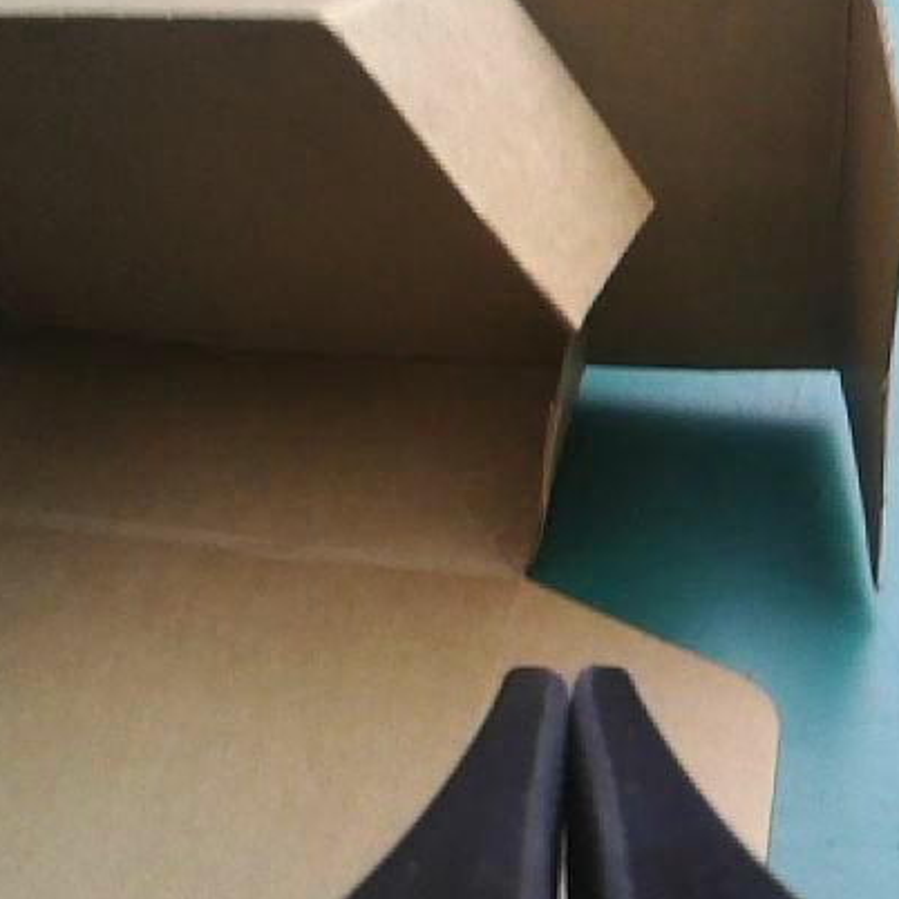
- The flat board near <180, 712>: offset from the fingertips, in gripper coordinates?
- 13.4 cm to the left; 15.0 cm down; 23.2 cm forward
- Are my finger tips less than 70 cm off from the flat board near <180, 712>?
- yep
